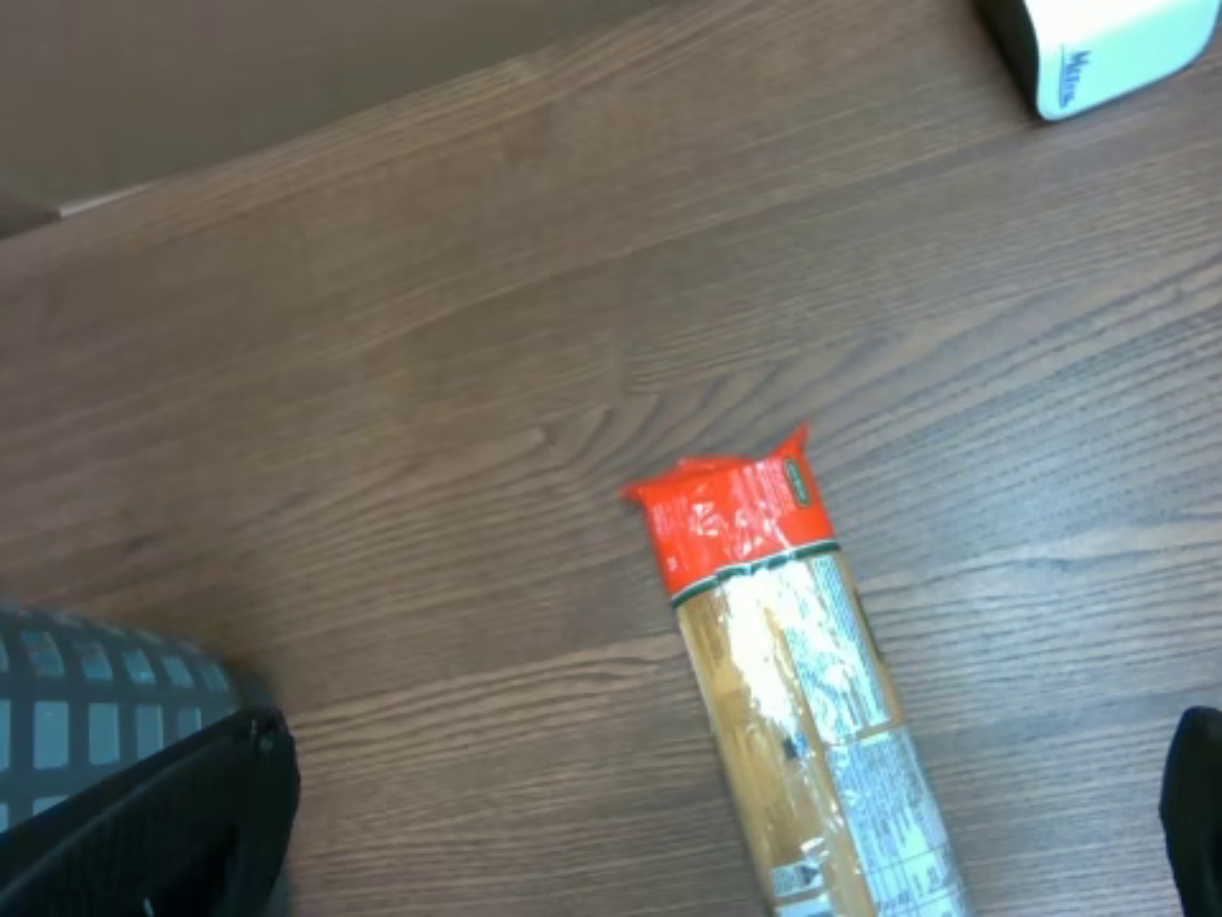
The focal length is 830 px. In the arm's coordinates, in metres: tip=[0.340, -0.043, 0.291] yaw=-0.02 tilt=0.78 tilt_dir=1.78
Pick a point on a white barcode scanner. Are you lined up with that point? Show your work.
White barcode scanner: at (1088, 49)
Spot straight below the gripper: (849, 728)
Offset right in the image ≈ 0.125 m
Offset up in the image ≈ 0.309 m
Image right, in the arm's axes = (cos(yaw), sin(yaw)) = (cos(-0.02), sin(-0.02)) = (1.000, -0.020)
Image up, in the arm's axes = (-sin(yaw), cos(yaw)) = (0.020, 1.000)
Move = offset right × image right + offset up × image up = 0.125 × (1.000, -0.020) + 0.309 × (0.020, 1.000) = (0.131, 0.306) m
Target = tip + move = (0.340, -0.043) + (0.131, 0.306) = (0.471, 0.263) m
Length of the move = √(0.131² + 0.306²) = 0.333 m
Lined up (within 0.02 m)? 0.333 ≥ 0.02, so no
